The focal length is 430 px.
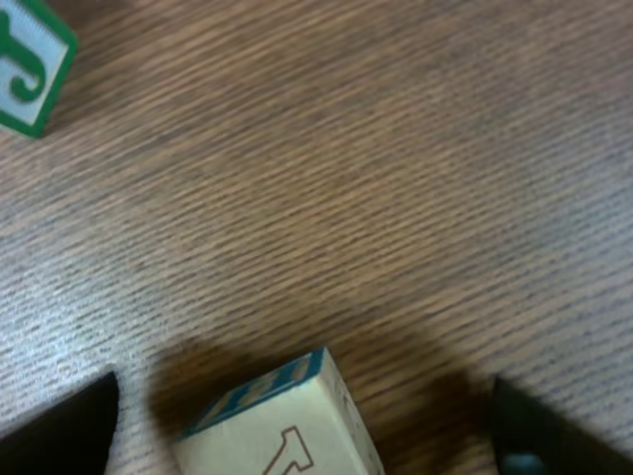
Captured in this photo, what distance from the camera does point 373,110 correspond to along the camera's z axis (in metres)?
0.11

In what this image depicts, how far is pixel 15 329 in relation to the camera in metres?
0.11

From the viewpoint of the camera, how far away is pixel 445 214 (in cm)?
10.7

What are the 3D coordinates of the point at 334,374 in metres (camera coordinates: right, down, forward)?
(0.004, 0.030, 0.093)

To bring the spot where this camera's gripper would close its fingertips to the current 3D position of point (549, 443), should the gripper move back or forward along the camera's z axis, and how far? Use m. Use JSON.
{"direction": "back", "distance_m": 0.027}

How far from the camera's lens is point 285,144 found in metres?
0.11

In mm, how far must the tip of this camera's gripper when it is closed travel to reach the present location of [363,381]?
17

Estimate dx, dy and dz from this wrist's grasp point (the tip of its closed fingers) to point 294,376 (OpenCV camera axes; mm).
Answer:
(-1, -7, -11)

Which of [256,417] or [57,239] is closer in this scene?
[256,417]

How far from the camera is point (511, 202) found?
0.11 metres

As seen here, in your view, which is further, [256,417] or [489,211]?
[489,211]

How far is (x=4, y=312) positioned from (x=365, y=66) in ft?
0.38

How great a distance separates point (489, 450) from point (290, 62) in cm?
10.2

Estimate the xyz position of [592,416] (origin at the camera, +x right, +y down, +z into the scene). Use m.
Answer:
(0.065, 0.042, 0.101)

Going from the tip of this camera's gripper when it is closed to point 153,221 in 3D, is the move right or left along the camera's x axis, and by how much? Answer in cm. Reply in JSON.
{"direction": "left", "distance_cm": 3.9}

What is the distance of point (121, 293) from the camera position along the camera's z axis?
0.11 meters

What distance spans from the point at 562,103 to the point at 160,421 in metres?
0.13

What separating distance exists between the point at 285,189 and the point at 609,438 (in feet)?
0.32

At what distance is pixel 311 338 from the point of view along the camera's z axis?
106 millimetres

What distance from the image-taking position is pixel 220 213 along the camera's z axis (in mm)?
110

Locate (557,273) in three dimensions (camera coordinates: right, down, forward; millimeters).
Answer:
(58, 9, 105)

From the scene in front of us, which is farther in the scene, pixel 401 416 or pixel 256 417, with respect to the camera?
pixel 401 416

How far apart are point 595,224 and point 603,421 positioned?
0.05m

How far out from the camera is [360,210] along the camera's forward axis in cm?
10.8

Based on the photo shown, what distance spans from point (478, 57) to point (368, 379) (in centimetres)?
8.6
